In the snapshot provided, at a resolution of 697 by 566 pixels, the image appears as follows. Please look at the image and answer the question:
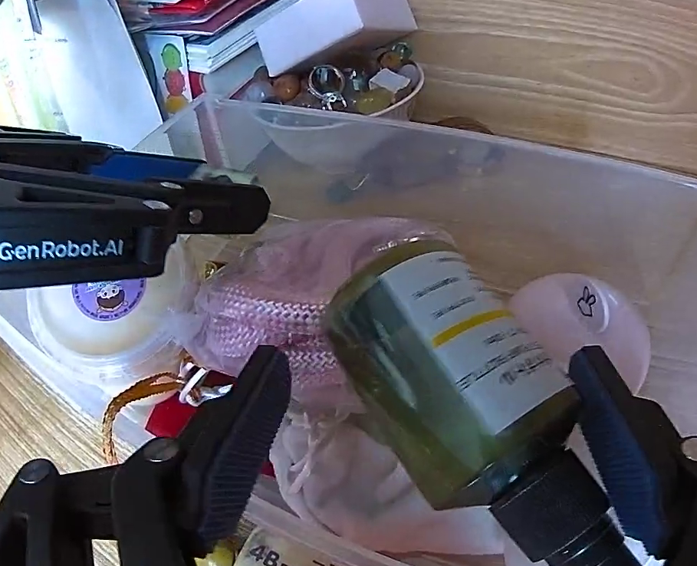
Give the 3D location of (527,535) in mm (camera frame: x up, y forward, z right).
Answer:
(-52, 81, 33)

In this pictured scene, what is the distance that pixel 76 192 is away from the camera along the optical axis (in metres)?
0.102

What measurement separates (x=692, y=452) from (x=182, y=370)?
13.9 cm

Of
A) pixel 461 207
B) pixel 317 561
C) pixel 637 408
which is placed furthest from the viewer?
pixel 461 207

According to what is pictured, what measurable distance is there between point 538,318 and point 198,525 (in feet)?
0.433

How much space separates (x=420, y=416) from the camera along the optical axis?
0.296 ft

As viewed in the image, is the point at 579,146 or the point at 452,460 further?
the point at 579,146

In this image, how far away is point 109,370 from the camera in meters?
0.138

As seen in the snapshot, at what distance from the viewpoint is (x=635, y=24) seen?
206 mm

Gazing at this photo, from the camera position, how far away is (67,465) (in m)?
0.186

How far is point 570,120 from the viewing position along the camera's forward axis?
271 millimetres

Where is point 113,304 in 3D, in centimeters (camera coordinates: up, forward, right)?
(-0.9, 15.1, -8.2)

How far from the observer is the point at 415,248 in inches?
4.14

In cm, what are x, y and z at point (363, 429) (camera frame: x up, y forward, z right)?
(-4.3, 13.5, 0.4)

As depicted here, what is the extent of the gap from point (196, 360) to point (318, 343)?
0.044 meters

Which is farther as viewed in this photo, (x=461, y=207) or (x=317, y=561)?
(x=461, y=207)

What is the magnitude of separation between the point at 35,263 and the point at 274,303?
0.218ft

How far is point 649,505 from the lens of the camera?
5.8cm

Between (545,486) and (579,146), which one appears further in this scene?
(579,146)

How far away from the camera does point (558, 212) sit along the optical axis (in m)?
0.181

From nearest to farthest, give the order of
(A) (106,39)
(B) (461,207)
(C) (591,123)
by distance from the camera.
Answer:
(B) (461,207), (A) (106,39), (C) (591,123)

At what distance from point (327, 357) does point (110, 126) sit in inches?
10.16

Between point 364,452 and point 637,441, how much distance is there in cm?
8.2
